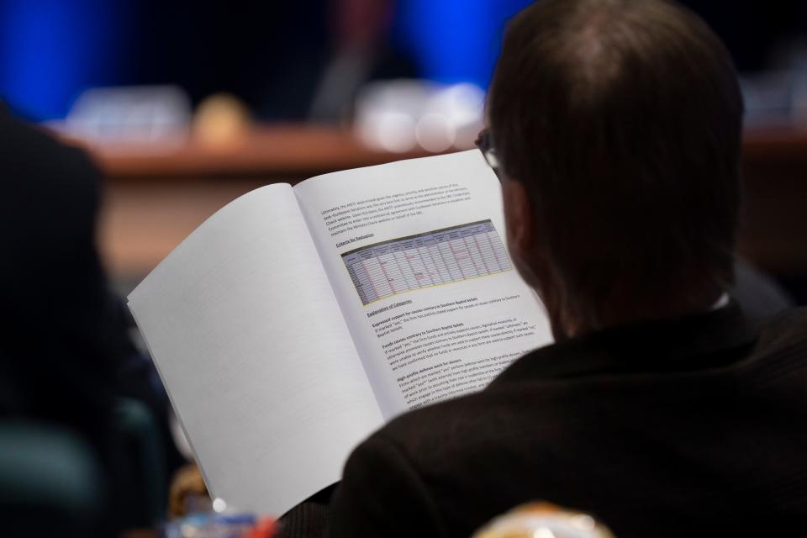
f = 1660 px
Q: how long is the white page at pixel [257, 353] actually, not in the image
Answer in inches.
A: Around 12.3 in
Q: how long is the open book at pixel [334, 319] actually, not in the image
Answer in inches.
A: Around 15.5 in
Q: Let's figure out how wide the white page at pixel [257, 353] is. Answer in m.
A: Around 0.197 m
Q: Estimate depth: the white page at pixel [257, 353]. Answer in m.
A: Around 1.699 m
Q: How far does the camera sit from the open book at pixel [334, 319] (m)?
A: Around 1.727 m
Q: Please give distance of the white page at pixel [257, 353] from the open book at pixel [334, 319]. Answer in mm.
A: Around 89 mm
